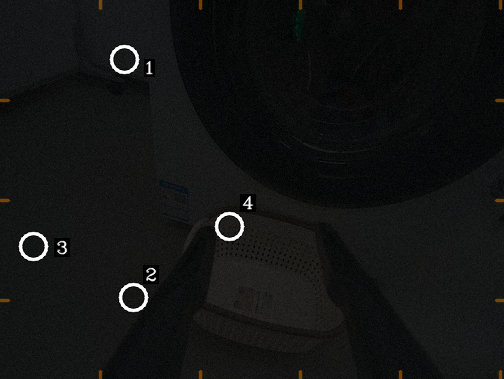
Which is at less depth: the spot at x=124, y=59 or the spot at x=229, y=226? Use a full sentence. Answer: From the camera's viewpoint, the closer of the spot at x=124, y=59 and the spot at x=229, y=226 is the spot at x=229, y=226.
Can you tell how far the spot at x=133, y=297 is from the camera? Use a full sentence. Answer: Along the camera's viewing axis, the spot at x=133, y=297 is 17.9 inches out.
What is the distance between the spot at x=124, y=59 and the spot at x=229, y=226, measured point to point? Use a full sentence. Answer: From the spot at x=124, y=59 to the spot at x=229, y=226 it is 30.9 inches.
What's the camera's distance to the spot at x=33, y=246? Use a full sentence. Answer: The spot at x=33, y=246 lies at roughly 18.0 inches from the camera.
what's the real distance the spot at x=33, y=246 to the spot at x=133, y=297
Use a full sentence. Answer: Going straight from the spot at x=33, y=246 to the spot at x=133, y=297 covers 8.0 inches.
